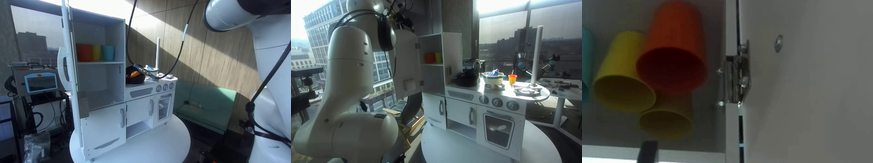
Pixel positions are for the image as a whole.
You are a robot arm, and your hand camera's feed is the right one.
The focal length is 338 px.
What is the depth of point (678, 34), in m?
0.351
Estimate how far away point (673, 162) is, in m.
0.231
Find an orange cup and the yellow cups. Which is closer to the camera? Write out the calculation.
Orange cup: pixel (675, 26), depth ≈ 35.9 cm
Yellow cups: pixel (622, 59), depth ≈ 39.9 cm
Depths: 35.9 < 39.9
Closer to the camera: orange cup
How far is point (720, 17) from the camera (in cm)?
39.8
